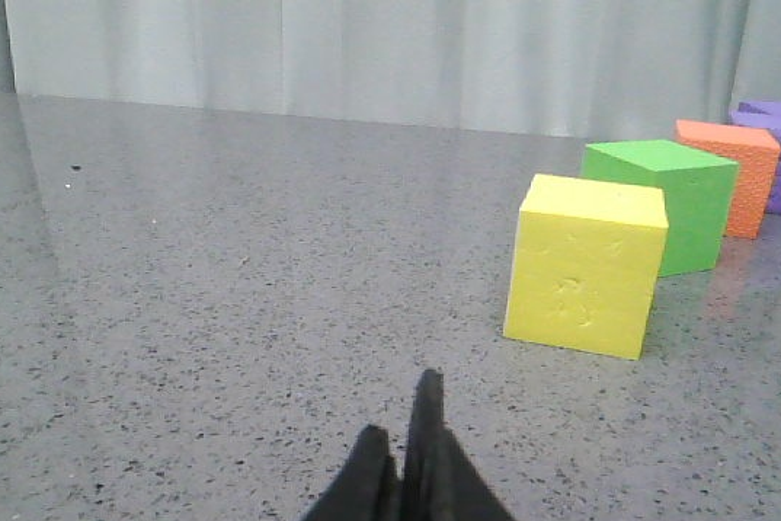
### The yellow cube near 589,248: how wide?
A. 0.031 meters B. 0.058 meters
B

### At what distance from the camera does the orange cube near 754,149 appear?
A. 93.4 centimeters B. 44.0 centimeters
B

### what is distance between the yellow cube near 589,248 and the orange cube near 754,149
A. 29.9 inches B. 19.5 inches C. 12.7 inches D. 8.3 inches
D

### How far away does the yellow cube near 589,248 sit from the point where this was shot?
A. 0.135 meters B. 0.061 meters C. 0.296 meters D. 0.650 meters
C

